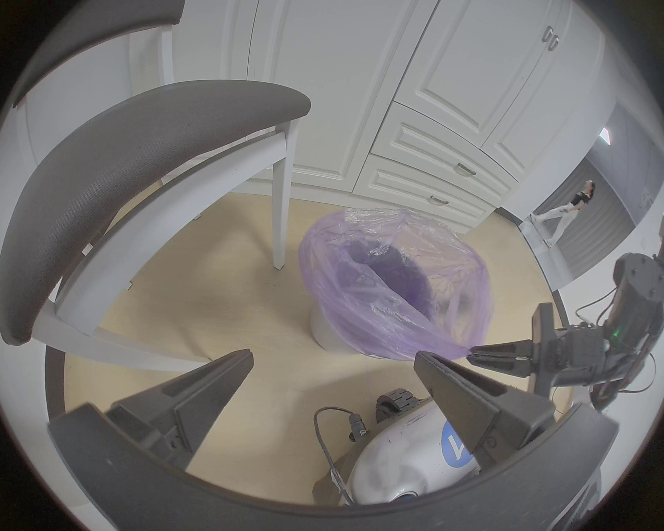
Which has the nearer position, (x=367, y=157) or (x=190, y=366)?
(x=190, y=366)

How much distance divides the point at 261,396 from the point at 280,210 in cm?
41.7

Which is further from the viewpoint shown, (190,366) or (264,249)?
(264,249)

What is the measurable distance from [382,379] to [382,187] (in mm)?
667

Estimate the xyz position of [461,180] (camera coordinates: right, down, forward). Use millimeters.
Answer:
(537, -356, 601)

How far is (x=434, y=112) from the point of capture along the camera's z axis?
15.50 inches

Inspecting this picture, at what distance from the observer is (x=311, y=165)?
568mm

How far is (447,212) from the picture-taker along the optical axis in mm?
772

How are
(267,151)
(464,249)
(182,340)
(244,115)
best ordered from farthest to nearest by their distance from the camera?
1. (182,340)
2. (464,249)
3. (267,151)
4. (244,115)

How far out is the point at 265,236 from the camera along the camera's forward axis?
57.4cm

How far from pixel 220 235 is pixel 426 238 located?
594mm

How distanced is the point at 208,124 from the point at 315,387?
1.638 feet

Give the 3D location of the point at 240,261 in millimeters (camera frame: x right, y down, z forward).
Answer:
(-277, -15, 506)

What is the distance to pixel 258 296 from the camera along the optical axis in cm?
46.7

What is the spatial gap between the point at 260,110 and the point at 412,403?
0.526 meters

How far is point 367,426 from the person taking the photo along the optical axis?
14.19 inches

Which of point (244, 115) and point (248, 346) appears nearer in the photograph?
point (244, 115)

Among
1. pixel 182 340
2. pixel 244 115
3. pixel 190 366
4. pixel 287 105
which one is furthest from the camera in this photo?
pixel 182 340

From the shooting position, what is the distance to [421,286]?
32.9 cm

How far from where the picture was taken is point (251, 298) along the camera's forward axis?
46.0 centimetres

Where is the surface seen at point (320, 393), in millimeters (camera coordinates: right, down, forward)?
(-29, 313, 383)

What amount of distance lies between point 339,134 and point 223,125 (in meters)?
0.492

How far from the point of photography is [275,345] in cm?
41.6
